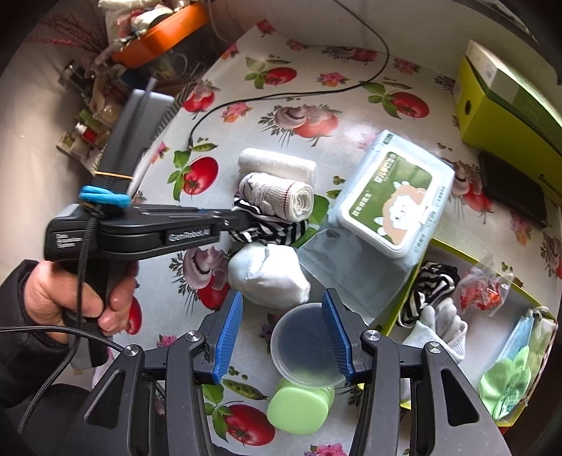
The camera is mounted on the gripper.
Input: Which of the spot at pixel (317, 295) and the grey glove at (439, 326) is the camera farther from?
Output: The spot at pixel (317, 295)
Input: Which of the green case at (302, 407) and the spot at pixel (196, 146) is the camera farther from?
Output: The spot at pixel (196, 146)
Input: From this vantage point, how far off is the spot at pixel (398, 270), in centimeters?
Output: About 14.8 cm
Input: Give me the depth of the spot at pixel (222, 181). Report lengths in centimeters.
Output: About 29.0 cm
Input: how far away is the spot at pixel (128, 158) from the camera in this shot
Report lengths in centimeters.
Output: About 9.6 cm
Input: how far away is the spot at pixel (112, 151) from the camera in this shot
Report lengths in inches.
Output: About 3.5 in
